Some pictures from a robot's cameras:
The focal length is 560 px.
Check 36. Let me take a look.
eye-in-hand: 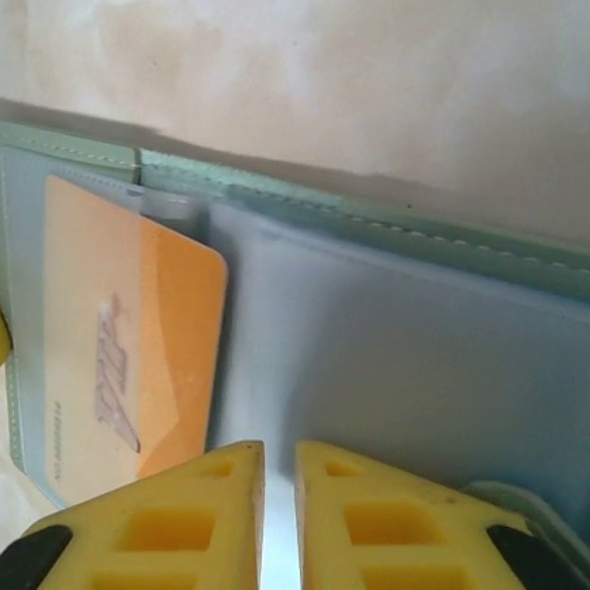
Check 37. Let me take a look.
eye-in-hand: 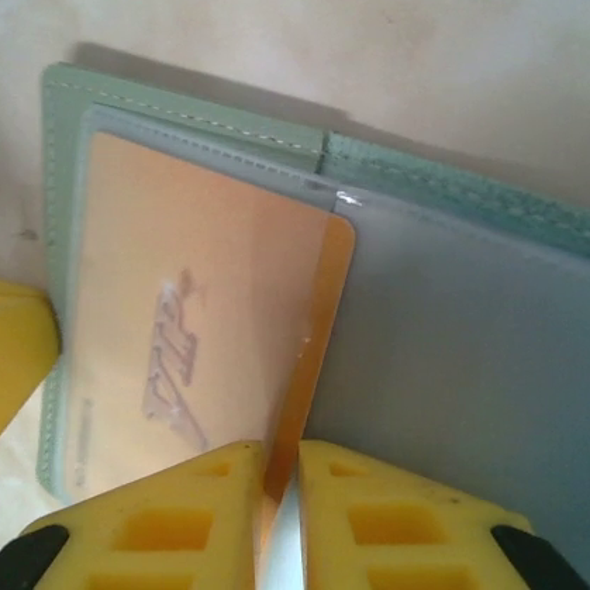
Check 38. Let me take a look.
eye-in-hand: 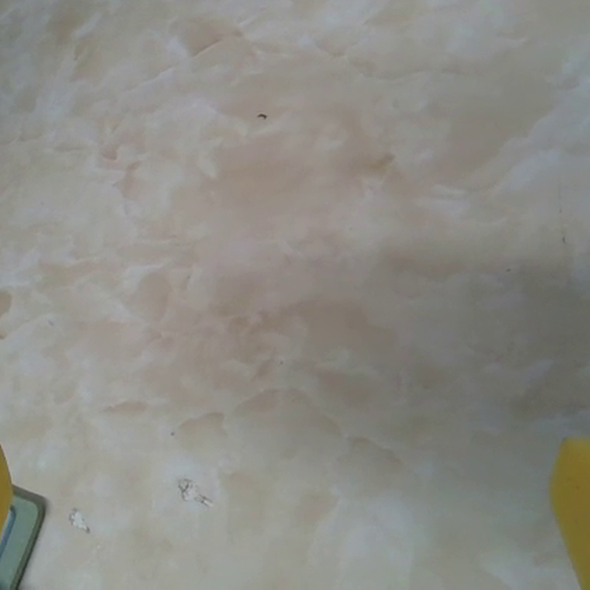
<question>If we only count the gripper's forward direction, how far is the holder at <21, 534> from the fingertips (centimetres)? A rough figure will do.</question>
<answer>9 cm</answer>
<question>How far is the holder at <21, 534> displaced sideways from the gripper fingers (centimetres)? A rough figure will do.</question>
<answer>11 cm to the left</answer>
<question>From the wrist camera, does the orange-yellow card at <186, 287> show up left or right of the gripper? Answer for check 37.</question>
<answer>left</answer>
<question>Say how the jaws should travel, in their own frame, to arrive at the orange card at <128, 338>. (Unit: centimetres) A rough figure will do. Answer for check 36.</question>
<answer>3 cm to the left; 1 cm up; 2 cm forward</answer>
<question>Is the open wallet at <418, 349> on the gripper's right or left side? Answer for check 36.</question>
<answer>right</answer>
